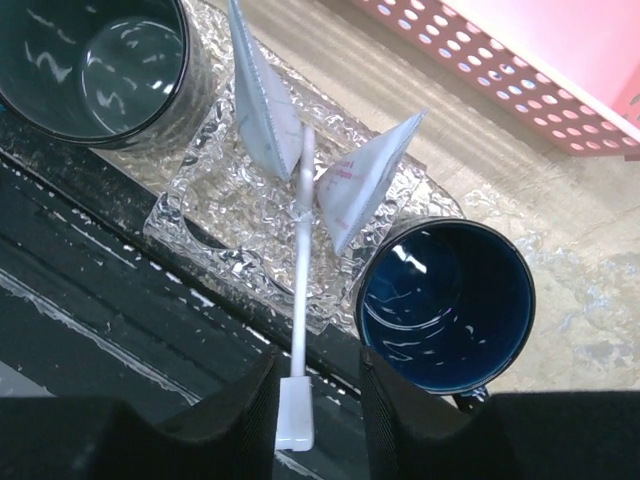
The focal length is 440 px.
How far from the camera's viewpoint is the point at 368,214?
132mm

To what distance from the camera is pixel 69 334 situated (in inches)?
11.13

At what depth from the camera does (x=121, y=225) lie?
0.942 ft

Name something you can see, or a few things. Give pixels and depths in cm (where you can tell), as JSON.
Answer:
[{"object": "tray", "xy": [226, 215], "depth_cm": 20.8}, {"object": "white toothbrush", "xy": [301, 260]}, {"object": "grey mug", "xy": [81, 60], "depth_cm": 25.3}]

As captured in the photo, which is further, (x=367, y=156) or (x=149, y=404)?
(x=149, y=404)

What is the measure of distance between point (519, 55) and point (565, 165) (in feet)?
0.401

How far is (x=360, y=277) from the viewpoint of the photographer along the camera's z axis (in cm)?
21.1

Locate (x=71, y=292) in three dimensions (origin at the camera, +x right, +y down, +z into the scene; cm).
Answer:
(-16.2, 3.4, 28.3)

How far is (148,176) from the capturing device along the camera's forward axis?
28.2cm

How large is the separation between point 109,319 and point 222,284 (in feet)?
0.253

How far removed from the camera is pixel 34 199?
0.912ft

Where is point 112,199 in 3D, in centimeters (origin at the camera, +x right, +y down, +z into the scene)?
(-13.6, -2.6, 28.5)

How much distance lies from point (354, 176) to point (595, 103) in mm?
150

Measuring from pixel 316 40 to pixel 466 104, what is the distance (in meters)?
0.107

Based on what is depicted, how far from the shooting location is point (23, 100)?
0.639 ft

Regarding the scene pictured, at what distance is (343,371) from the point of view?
303mm

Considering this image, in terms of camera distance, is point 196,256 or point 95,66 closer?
point 196,256

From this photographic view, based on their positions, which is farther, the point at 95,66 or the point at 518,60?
the point at 95,66
